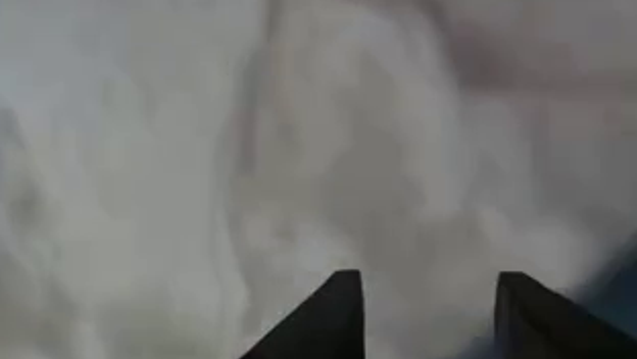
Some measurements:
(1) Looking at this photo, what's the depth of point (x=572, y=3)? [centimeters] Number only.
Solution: 17.1
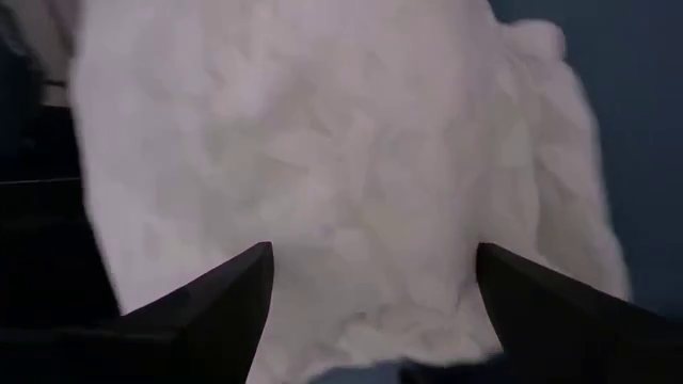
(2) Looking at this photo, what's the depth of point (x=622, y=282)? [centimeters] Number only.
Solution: 11.0
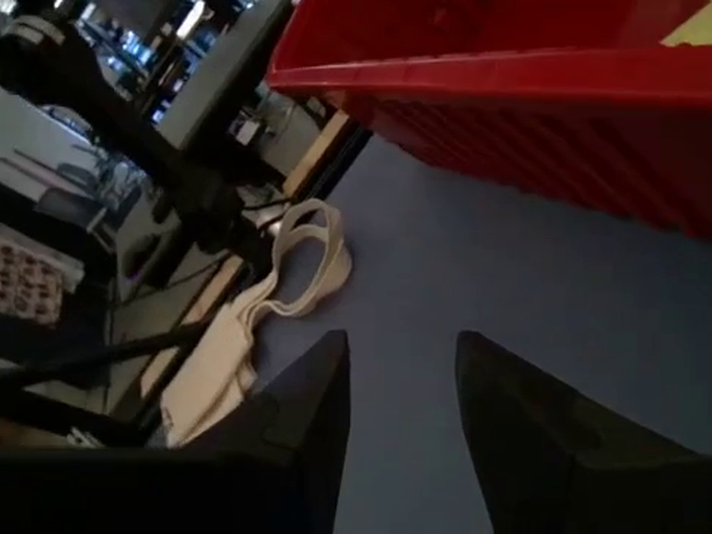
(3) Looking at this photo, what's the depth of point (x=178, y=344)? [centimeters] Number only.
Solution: 71.6
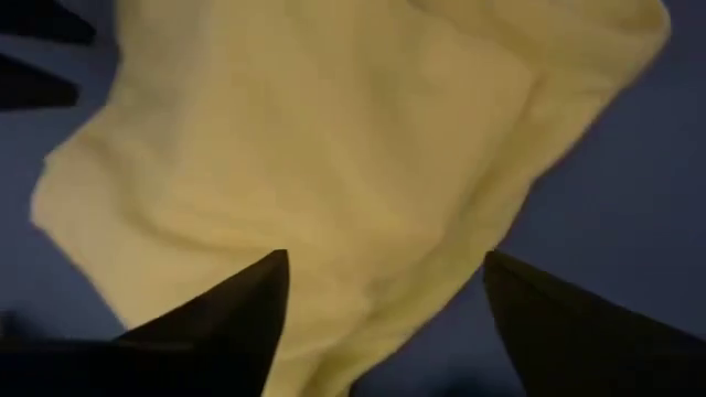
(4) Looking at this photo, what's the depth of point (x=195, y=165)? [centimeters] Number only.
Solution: 22.5
